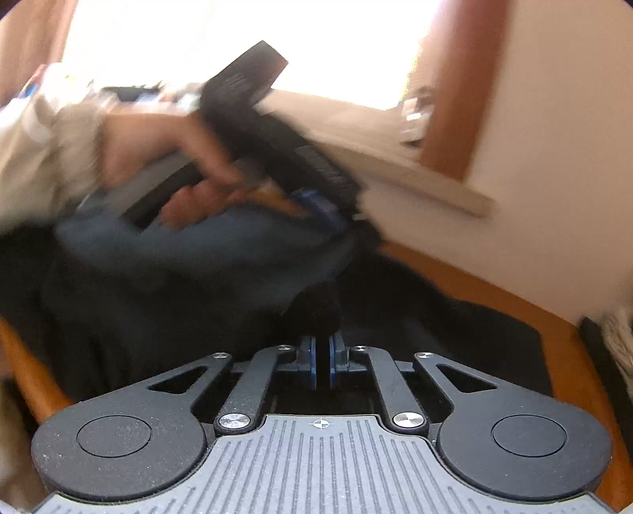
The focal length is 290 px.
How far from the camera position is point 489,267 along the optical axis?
1.272ft

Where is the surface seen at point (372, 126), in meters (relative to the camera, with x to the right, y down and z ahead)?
(0.079, -0.251, 0.452)

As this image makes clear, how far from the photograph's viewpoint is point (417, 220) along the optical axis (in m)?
0.389

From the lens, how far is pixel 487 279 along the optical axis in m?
0.394

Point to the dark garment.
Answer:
(166, 293)

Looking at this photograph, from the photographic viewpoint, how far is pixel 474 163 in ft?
1.118

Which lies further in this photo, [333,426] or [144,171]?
[144,171]

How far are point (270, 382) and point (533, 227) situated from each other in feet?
1.413

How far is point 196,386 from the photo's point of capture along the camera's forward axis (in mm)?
70

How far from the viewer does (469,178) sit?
35.0 cm

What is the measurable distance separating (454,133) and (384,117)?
0.492 ft

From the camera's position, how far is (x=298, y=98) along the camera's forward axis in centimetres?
46.5

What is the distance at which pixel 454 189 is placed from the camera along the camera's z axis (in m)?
0.356

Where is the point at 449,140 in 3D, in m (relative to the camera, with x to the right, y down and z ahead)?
(0.167, -0.178, 0.342)

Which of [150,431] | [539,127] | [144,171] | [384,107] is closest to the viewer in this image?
[150,431]

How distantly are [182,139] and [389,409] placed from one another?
0.225 metres

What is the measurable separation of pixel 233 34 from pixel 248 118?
0.521 m

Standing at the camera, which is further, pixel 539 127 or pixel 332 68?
pixel 332 68
